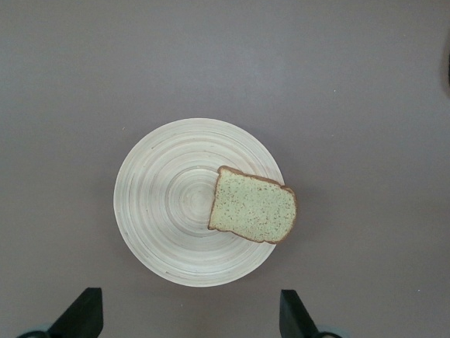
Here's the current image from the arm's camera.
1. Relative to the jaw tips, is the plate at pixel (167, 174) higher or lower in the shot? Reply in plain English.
In the shot, the plate at pixel (167, 174) appears higher than the jaw tips.
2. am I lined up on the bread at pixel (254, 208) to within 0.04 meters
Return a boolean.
false
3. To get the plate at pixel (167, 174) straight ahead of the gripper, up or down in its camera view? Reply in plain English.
Nudge it up.
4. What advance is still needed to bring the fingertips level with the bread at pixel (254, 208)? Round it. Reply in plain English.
0.34 meters forward.
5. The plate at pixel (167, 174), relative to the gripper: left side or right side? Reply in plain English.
Pretty sure it's left.
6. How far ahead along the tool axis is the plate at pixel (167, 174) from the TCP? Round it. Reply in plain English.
Close to 0.38 meters.
